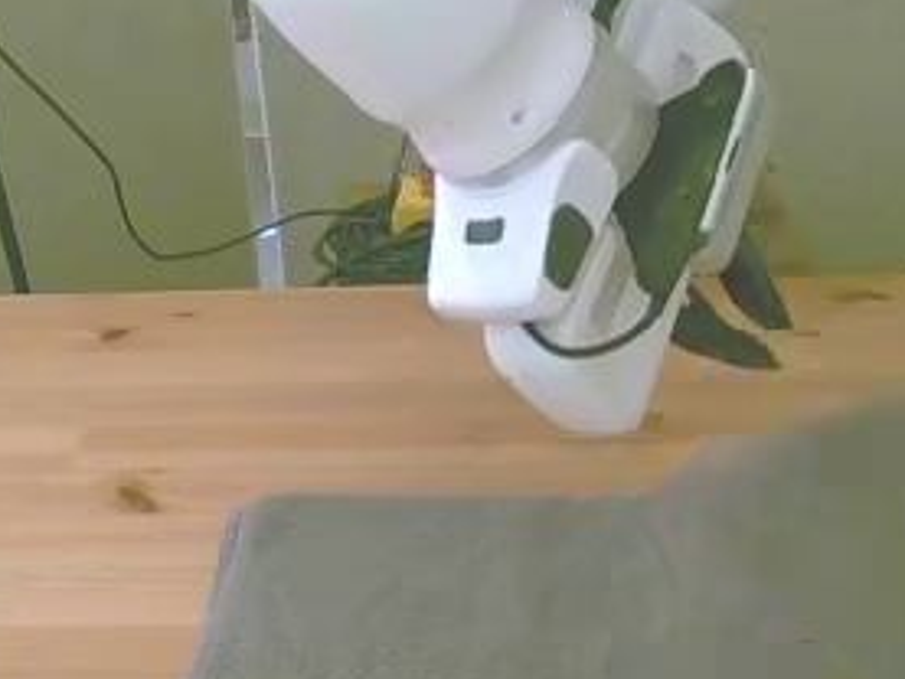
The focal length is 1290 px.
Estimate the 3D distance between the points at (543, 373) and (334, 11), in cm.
17.3
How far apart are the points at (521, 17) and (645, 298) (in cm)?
14.8
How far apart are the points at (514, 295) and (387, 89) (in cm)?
9.3
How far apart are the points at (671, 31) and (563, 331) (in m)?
0.153
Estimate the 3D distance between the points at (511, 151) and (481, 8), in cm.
6.0
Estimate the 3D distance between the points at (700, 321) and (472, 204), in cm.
14.2
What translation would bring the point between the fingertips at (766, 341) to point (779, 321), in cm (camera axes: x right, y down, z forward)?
0.4, -1.0, -0.8
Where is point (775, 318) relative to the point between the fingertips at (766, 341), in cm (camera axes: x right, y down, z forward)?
0.2, -1.1, -1.0
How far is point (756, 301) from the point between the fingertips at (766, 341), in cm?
2.9
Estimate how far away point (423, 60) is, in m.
0.462
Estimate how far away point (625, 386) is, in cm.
55.8
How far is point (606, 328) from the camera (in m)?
0.549
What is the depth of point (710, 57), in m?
0.590
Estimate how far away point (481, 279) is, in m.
0.517
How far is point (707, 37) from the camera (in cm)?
58.7
